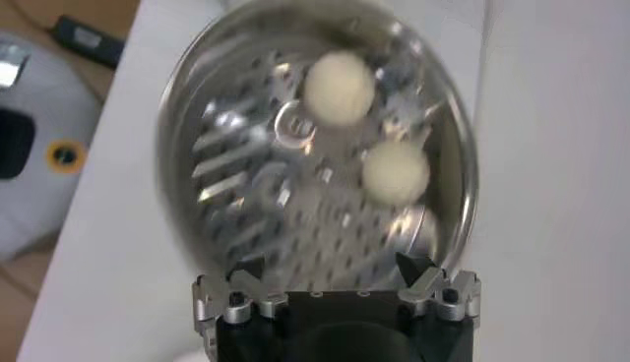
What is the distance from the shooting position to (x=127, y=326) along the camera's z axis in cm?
39.7

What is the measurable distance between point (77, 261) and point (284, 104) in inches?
12.37

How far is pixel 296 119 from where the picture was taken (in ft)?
1.138

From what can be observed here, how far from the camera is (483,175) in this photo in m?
0.603

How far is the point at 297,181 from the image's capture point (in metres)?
0.340

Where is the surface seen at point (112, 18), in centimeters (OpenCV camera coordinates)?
(-73.8, -60.8, 115.6)

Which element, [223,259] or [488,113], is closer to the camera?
[223,259]

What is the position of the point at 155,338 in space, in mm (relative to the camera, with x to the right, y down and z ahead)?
(-205, 191, 405)

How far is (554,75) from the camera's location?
1.715 ft

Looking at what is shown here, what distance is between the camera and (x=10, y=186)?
785mm

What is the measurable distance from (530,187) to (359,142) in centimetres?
33.1

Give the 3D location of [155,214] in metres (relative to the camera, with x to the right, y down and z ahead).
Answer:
(-0.213, 0.037, 0.424)

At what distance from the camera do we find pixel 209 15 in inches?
18.94

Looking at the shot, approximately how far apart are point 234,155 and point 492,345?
0.476 m

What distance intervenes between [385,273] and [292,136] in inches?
7.19

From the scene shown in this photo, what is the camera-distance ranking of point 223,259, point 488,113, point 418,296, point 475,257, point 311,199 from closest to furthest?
point 418,296
point 223,259
point 311,199
point 475,257
point 488,113

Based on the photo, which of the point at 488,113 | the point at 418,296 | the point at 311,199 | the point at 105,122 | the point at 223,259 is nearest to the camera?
the point at 418,296

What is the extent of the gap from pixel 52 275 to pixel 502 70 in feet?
2.572

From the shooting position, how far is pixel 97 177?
407 mm

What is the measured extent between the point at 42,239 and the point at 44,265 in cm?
23.0

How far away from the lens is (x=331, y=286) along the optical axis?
339 millimetres

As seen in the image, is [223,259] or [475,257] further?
[475,257]

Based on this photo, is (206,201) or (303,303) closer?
(303,303)
